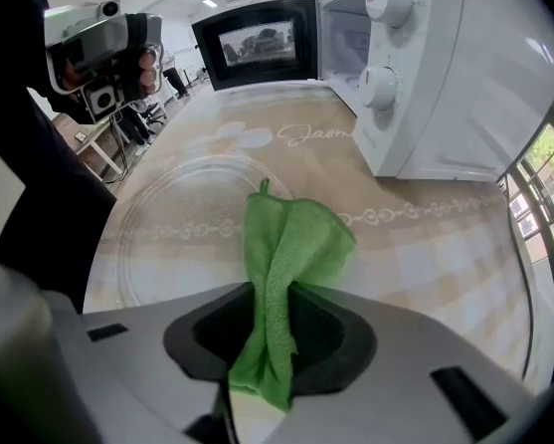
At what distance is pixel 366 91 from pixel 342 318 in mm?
166

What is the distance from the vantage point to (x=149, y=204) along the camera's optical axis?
7.27 inches

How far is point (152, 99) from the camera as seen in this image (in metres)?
2.115

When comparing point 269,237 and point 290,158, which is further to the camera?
point 290,158

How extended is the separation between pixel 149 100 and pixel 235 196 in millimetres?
4219

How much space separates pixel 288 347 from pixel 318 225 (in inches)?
3.70

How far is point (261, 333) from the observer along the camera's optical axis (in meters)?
0.095

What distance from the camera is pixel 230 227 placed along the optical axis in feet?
0.502

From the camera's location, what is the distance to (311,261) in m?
0.112

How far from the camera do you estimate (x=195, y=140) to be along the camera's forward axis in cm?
25.1

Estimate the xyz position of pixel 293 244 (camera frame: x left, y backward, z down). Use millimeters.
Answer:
(-13, -112, 17)

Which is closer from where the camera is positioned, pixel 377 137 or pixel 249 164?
pixel 377 137

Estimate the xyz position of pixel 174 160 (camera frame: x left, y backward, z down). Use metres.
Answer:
(0.188, -0.228, -0.110)

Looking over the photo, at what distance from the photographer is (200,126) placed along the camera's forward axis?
0.280m

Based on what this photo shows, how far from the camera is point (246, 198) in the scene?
6.60 inches

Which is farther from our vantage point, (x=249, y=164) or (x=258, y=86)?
(x=258, y=86)

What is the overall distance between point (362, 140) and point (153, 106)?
401.5cm

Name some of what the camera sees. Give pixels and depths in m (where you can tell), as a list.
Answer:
- plate (179, 219): 0.166 m
- counter (428, 255)
- open microwave (428, 66)
- green cloth (291, 247): 0.111 m
